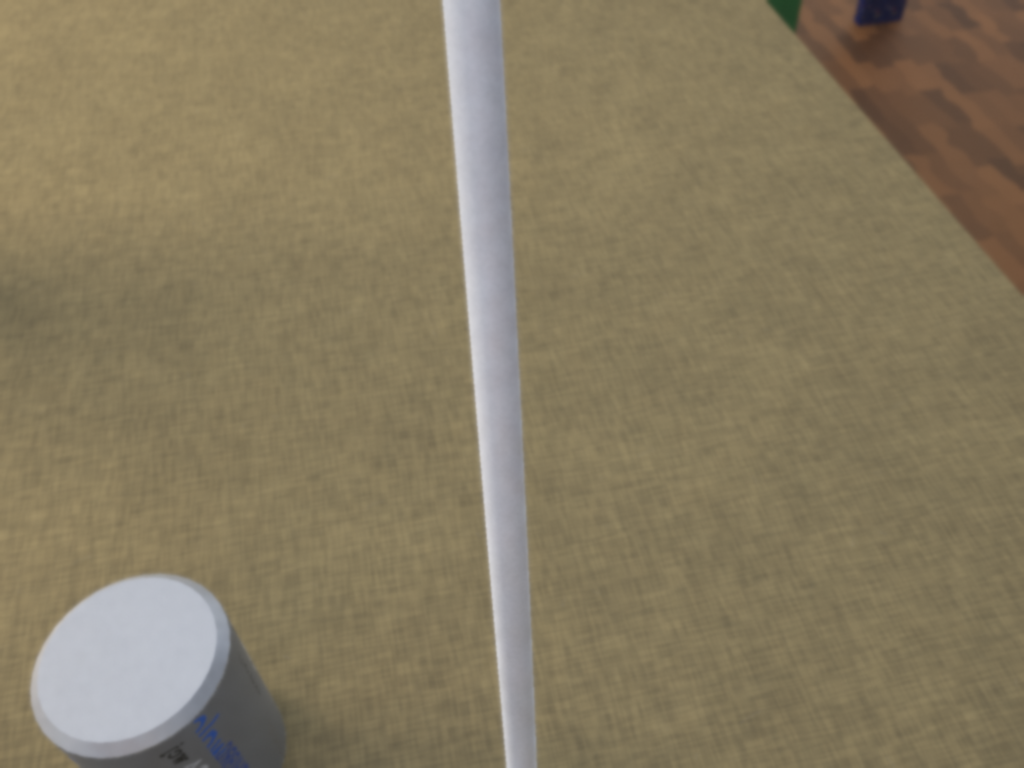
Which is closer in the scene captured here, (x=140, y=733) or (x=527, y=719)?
(x=527, y=719)

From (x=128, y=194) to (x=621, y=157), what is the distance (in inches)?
15.63

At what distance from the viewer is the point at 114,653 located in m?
0.344

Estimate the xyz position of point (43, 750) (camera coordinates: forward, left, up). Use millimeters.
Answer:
(430, 222, -174)

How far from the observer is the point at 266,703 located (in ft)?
1.301

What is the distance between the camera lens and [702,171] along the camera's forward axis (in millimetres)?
722

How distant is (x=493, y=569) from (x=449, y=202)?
1.869ft

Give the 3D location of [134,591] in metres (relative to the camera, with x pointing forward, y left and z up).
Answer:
(0.361, 0.151, -0.083)

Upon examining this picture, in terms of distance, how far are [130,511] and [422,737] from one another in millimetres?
220

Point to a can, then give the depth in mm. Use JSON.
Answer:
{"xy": [154, 682], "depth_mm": 336}

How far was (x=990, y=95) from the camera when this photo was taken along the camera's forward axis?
246.6 centimetres

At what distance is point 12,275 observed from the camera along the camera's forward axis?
0.661 meters

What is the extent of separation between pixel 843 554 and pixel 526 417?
0.646 feet

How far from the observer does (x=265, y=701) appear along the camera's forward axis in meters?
0.395

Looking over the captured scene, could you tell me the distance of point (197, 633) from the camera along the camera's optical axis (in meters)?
0.349

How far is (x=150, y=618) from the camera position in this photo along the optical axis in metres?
0.353

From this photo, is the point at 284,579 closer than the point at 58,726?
No

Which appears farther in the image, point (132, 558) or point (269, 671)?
point (132, 558)
